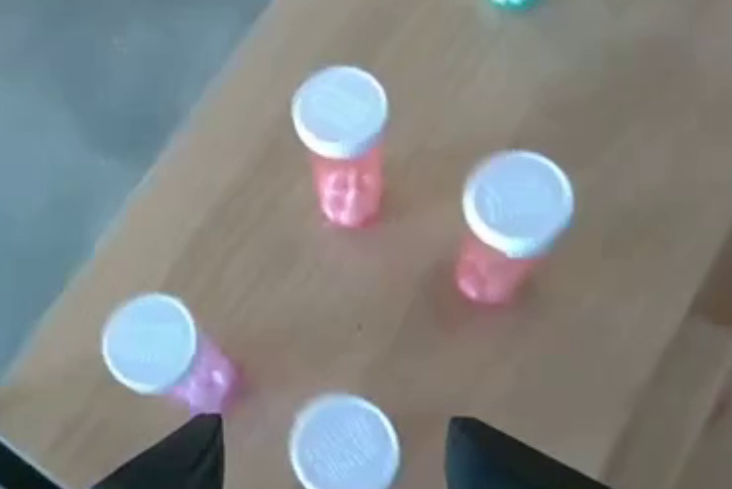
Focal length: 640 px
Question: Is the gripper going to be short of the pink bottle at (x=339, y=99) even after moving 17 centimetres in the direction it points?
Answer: No.

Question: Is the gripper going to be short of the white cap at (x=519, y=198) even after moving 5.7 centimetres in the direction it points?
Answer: Yes.

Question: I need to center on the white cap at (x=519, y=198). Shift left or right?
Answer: Right.

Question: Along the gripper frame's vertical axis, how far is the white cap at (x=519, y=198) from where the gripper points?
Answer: Up by 3.2 centimetres.

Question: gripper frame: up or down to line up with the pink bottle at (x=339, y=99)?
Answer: Up.

